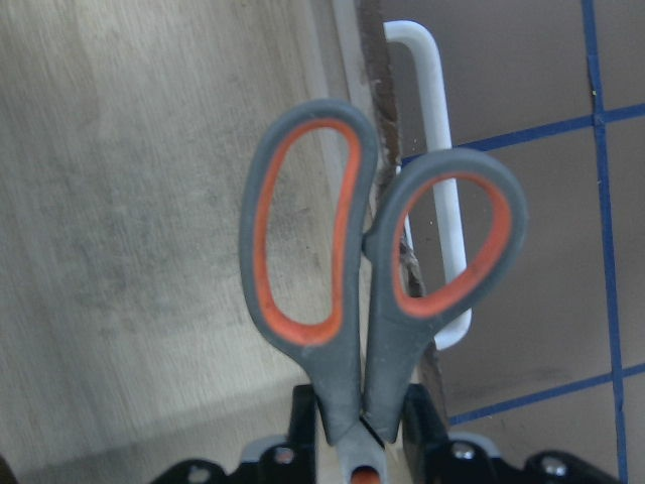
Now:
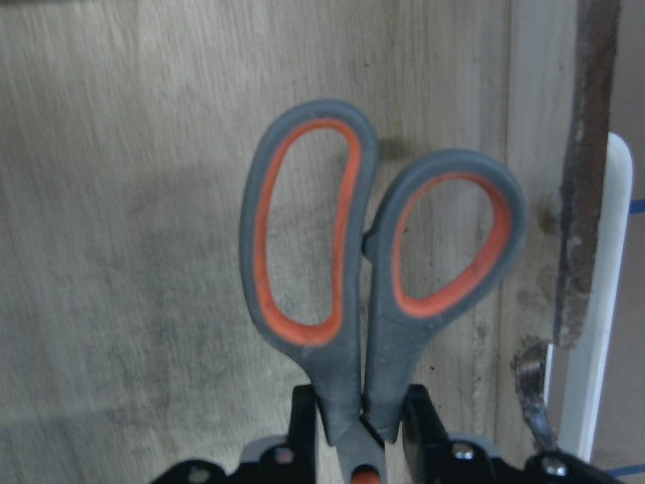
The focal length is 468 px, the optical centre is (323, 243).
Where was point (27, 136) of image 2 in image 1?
[0, 75]
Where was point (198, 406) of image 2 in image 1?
[149, 289]
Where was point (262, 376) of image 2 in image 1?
[198, 260]
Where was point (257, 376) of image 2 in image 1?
[194, 260]
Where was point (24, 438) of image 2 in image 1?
[11, 323]
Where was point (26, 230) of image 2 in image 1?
[3, 147]
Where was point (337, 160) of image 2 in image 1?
[230, 78]
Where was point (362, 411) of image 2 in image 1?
moved
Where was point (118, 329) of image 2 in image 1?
[79, 223]
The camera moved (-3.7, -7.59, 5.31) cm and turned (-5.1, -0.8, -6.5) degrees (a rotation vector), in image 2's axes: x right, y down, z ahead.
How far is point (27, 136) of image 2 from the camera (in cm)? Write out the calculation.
In image 1: (0, 75)
Lens distortion: small
Corrected for the turn = (0, 75) rotated by (5.1, 0.8, 6.5) degrees = (21, -9)
Disparity in y = -9 − 136 = -145 px
Pixels from centre = -9 − 243 = -252 px
Depth = (focal length × move down − pixels from centre × move ahead) ÷ disparity = (468 × (-7.59) − (-252) × 5.31) ÷ (-145) = (-3552.12 − (-1338.12)) ÷ (-145) = -2214 ÷ (-145) = 15.3 cm
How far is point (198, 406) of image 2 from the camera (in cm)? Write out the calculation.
In image 1: (149, 289)
Lens distortion: small
Corrected for the turn = (149, 289) rotated by (5.1, 0.8, 6.5) degrees = (155, 228)
Disparity in y = 228 − 406 = -178 px
Pixels from centre = 228 − 243 = -15 px
Depth = (focal length × move down − pixels from centre × move ahead) ÷ disparity = (468 × (-7.59) − (-15) × 5.31) ÷ (-178) = (-3552.12 − (-79.65)) ÷ (-178) = -3472.47 ÷ (-178) = 19.5 cm
